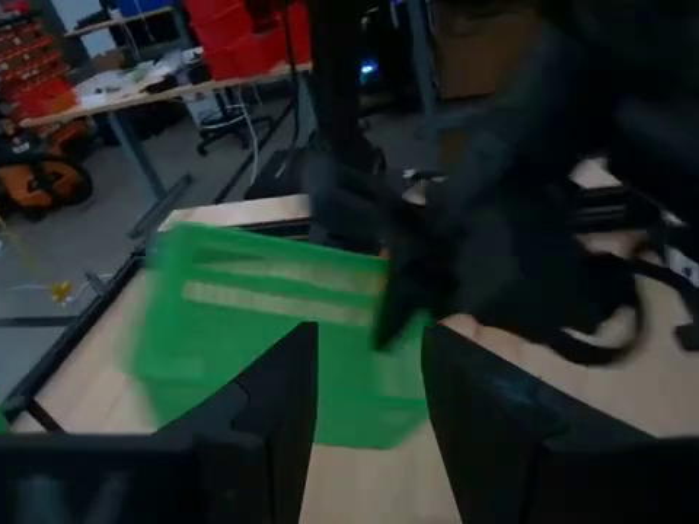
From the lens, the spot at pixel (29, 380) is about 1.9 feet away.
The distance from the camera to the spot at pixel (26, 287) is 8.7 feet.
From the viewpoint of this photo, the spot at pixel (159, 210) is 10.0 feet away.
Depth comparison of the spot at pixel (482, 77) and the spot at pixel (72, 248): the farther is the spot at pixel (72, 248).
From the viewpoint of this photo, the spot at pixel (265, 205) is 2.7 feet away.
The spot at pixel (73, 152) is at a depth of 13.3 feet.
